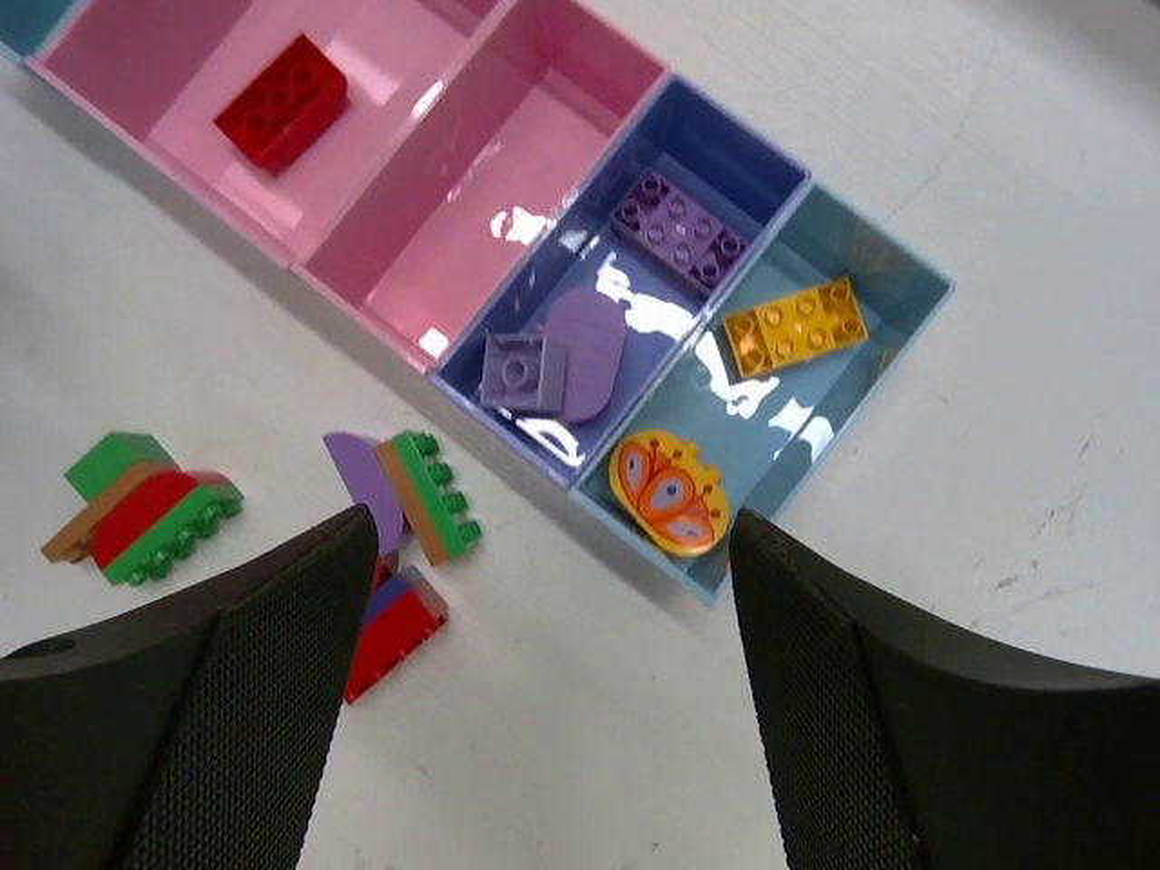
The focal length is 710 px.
Q1. Were the purple lego @ (x=658, y=216) and the red lego @ (x=296, y=98) swapped, would the camera then see the purple lego @ (x=658, y=216) to the left or right of the red lego @ (x=296, y=98)?
A1. left

Q2. To touch the purple lego @ (x=658, y=216) and then the red lego @ (x=296, y=98), should the gripper travel to the right or left?
A2. left

